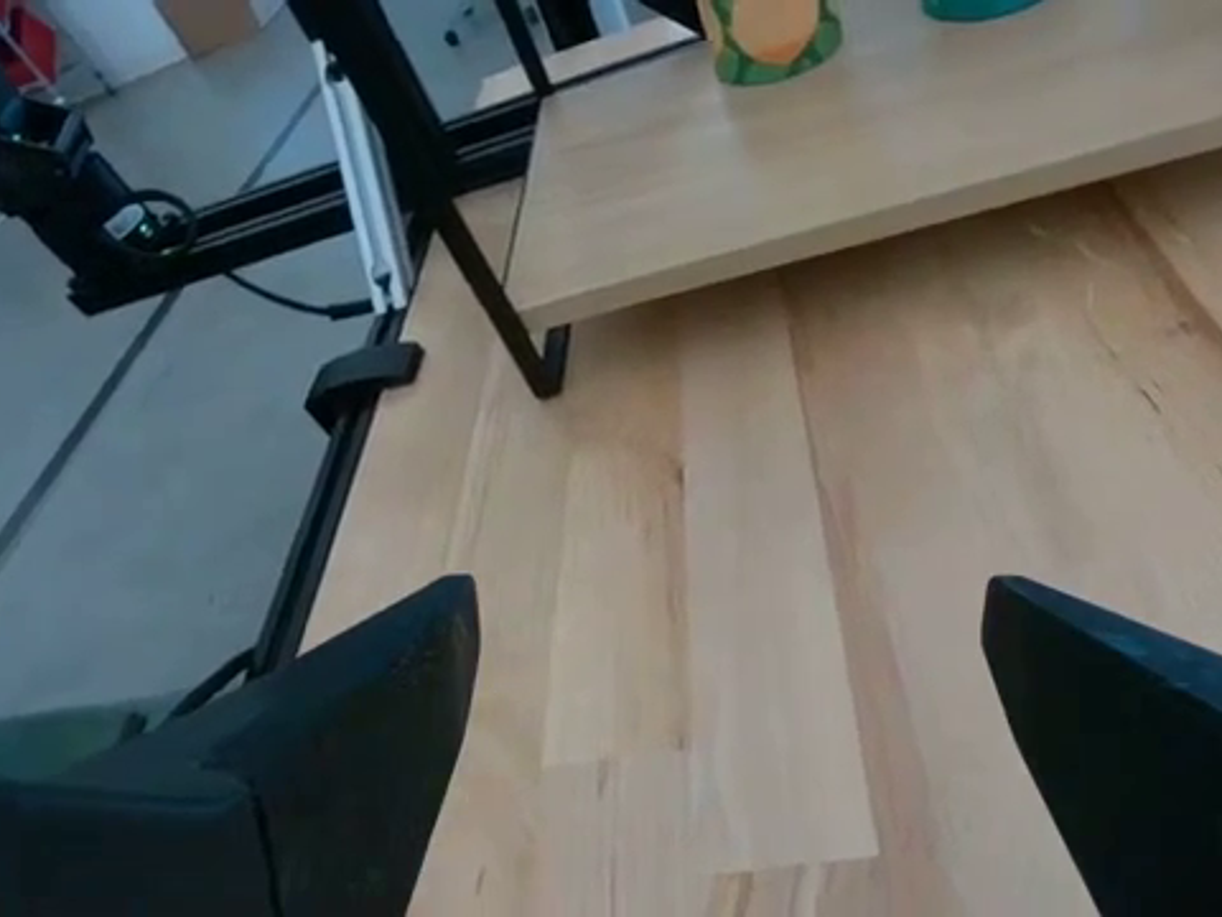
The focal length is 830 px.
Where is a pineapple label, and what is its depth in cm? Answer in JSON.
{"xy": [777, 36], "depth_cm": 37.1}
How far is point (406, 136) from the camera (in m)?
0.476
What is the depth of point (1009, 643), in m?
0.102
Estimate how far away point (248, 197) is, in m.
0.545
